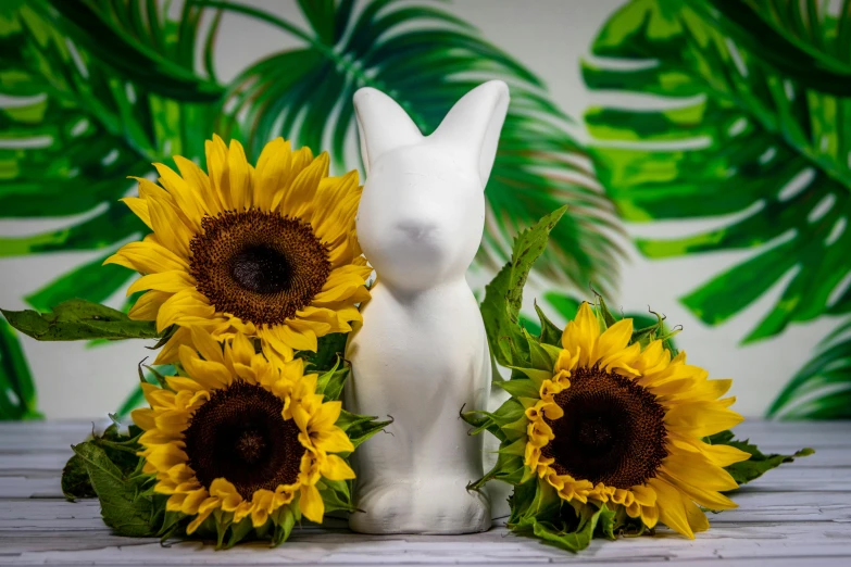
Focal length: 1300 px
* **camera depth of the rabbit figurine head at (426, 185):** 64.3 centimeters
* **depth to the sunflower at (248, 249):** 66.0 centimeters
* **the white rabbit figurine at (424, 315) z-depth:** 65.2 centimeters
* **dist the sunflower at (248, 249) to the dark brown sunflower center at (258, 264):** 1.0 centimeters
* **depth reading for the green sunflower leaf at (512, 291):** 66.6 centimeters
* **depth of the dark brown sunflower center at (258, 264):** 65.7 centimeters
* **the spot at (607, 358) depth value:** 63.6 centimeters
